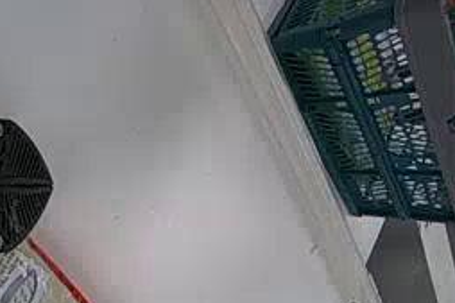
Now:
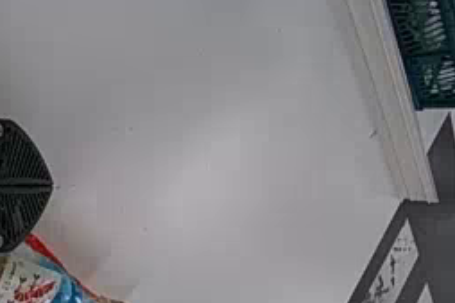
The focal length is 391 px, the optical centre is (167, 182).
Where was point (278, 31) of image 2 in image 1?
[205, 173]
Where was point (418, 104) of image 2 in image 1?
[356, 211]
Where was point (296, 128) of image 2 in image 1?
[230, 262]
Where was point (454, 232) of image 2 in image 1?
[415, 282]
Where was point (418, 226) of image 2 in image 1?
[381, 279]
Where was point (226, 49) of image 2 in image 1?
[148, 203]
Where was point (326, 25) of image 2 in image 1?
[257, 157]
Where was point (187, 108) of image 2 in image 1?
[104, 273]
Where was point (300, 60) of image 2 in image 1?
[230, 195]
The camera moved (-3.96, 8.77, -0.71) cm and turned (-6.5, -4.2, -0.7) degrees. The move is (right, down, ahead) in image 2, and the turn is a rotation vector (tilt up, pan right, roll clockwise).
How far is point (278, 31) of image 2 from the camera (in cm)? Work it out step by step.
In image 1: (205, 173)
Lens distortion: small
With the camera's turn undone = (205, 173) rotated by (6.5, 4.2, 0.7) degrees = (235, 129)
Parallax in y = 129 − 31 = 98 px
Pixels from centre = 129 − 182 = -53 px
Depth = (focal length × move down − pixels from centre × move ahead) ÷ parallax = (391 × 8.77 − (-53) × (-0.71)) ÷ 98 = (3429.07 − 37.63) ÷ 98 = 3391.44 ÷ 98 = 34.6 cm
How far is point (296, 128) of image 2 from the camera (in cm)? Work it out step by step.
In image 1: (230, 262)
Lens distortion: small
With the camera's turn undone = (230, 262) rotated by (6.5, 4.2, 0.7) degrees = (258, 218)
Parallax in y = 218 − 128 = 90 px
Pixels from centre = 218 − 182 = 36 px
Depth = (focal length × move down − pixels from centre × move ahead) ÷ parallax = (391 × 8.77 − 36 × (-0.71)) ÷ 90 = (3429.07 − (-25.56)) ÷ 90 = 3454.63 ÷ 90 = 38.4 cm
